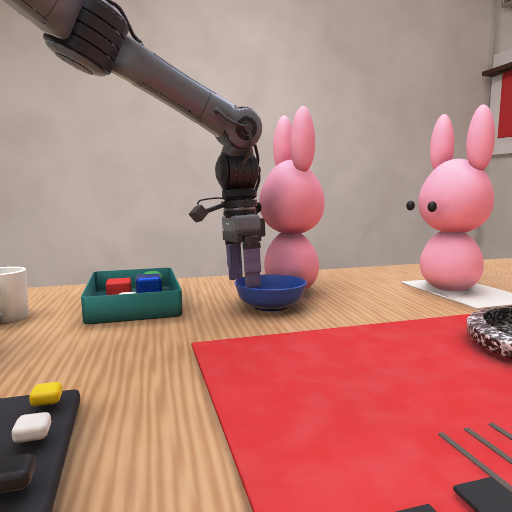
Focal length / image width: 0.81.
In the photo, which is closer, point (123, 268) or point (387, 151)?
point (123, 268)

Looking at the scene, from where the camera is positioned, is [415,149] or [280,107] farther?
[415,149]

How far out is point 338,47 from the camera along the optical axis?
2727mm

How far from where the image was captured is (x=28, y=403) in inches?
16.43

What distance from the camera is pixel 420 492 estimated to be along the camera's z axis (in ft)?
1.008

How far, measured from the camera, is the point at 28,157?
233.1cm

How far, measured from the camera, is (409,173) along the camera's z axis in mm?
3007

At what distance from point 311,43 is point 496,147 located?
1.523 m

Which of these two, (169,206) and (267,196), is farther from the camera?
(169,206)

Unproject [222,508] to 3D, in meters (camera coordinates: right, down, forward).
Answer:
(-0.024, 0.181, 0.302)

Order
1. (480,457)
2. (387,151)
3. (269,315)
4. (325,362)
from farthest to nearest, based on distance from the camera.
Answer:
(387,151), (269,315), (325,362), (480,457)

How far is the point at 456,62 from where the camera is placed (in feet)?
9.777

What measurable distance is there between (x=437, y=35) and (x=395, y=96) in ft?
1.714

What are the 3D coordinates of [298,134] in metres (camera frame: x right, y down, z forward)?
(0.083, -0.236, 0.817)

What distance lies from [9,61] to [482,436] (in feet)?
8.806

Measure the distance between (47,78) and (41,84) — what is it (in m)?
0.046

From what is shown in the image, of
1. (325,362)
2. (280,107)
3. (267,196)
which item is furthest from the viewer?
(280,107)

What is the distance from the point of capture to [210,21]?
8.164ft

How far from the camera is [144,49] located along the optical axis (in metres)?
0.641

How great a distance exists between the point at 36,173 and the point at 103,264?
624mm

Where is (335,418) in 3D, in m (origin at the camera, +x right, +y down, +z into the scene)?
(0.077, 0.157, 0.407)

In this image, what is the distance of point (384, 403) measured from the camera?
0.435m

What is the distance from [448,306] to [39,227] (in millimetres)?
2269
